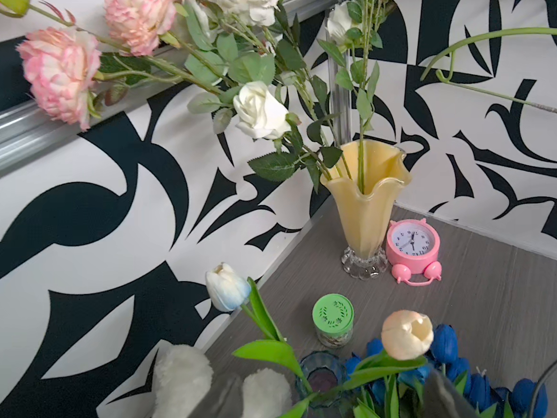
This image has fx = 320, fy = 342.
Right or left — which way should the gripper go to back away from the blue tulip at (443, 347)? left
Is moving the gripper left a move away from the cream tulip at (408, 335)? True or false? true
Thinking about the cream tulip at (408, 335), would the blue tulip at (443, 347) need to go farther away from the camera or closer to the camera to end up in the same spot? closer
